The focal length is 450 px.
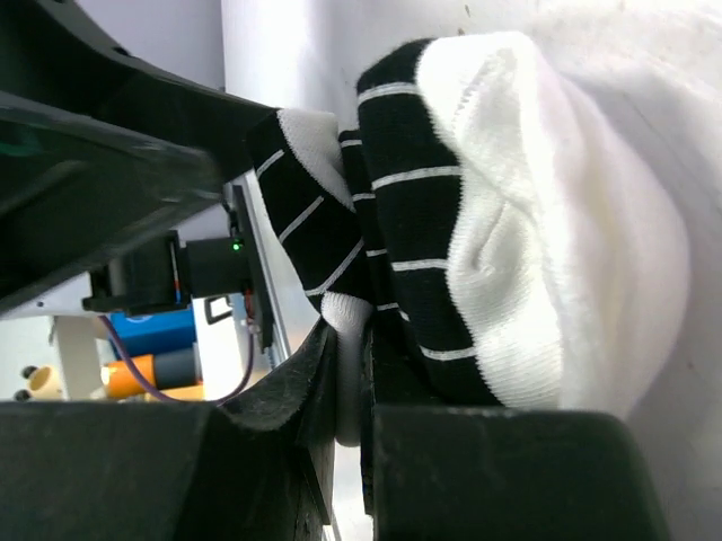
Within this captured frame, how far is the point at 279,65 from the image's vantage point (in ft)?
0.842

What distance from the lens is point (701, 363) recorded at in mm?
55

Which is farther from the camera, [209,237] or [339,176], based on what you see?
[209,237]

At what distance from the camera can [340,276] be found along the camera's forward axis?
12.5 centimetres

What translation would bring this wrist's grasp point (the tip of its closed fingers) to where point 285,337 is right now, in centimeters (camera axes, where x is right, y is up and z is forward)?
(-6.4, -3.9, 21.8)

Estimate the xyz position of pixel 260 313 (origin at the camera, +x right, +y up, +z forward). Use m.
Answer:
(-0.106, -0.044, 0.425)

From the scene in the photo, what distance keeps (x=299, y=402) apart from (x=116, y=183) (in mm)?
80

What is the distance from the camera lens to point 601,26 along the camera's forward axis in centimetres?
6.2

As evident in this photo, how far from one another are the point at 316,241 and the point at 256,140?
3.5 cm

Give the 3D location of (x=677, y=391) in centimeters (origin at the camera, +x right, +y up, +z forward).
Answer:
(4.1, -1.7, 5.9)

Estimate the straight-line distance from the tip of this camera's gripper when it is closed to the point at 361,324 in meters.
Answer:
0.027

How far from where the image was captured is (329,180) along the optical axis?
0.124 m

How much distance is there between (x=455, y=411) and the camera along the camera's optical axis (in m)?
0.033

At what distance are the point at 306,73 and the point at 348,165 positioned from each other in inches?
4.12

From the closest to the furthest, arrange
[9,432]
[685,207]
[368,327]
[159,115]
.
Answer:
[9,432] < [685,207] < [368,327] < [159,115]

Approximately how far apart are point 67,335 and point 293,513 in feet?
3.769

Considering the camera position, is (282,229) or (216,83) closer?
(282,229)

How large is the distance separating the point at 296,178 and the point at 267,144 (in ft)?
0.045

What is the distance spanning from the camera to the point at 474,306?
0.073m

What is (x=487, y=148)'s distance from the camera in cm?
6.0

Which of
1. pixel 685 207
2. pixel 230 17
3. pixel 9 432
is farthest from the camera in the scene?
pixel 230 17

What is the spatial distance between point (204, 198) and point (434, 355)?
0.237ft

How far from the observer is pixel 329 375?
3.80 inches

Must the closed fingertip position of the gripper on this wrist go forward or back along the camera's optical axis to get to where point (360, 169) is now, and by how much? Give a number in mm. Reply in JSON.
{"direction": "back", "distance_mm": 27}

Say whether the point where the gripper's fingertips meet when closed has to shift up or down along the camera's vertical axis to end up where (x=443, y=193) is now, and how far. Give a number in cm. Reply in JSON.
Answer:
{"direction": "up", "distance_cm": 3.1}

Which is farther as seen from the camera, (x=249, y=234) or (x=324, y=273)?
(x=249, y=234)

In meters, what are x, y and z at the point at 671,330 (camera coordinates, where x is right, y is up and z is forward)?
(0.039, -0.008, 0.057)
